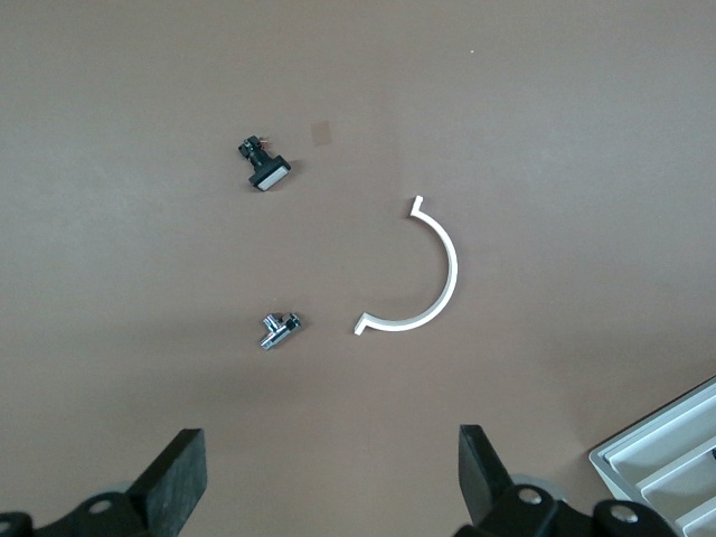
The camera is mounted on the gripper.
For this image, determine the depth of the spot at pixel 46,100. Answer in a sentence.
The depth is 56 cm.
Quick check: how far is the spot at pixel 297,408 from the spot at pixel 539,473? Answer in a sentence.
That's roughly 35 cm.
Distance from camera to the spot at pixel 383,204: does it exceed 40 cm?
yes
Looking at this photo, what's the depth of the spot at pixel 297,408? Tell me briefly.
Somewhere near 60 cm.
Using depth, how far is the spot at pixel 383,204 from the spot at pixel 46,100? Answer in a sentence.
That's roughly 46 cm.
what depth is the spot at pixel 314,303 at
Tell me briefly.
58 cm or so.
